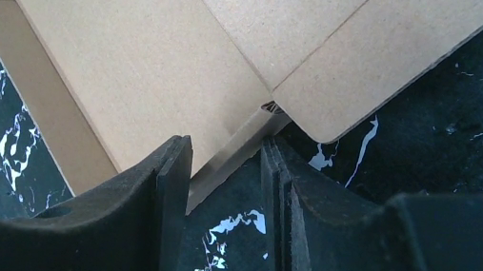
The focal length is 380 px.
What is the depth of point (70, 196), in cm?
26.4
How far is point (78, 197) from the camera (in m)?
0.09
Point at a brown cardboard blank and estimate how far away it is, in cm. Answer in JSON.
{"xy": [84, 163], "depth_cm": 21.6}
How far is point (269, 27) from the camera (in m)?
0.14
